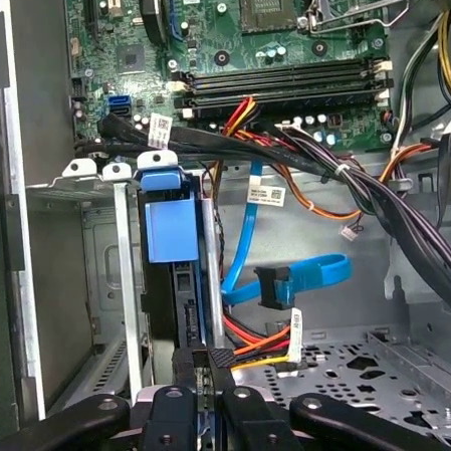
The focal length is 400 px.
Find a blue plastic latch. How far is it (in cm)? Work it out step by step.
Location: (172, 232)
Edge pixels: (169, 201), (173, 261)
Apparent size = √((173 − 169)² + (261 − 201)²) = 60 px
Physical size ≈ 2.6 cm
Distance = focal length × physical size / apparent size = 400 × 2.6 / 60 = 17.3 cm
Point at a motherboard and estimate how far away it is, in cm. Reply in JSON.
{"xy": [174, 43], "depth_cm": 31.1}
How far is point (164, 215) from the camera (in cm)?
17.1
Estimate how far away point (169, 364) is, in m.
0.18
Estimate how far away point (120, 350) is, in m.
0.30
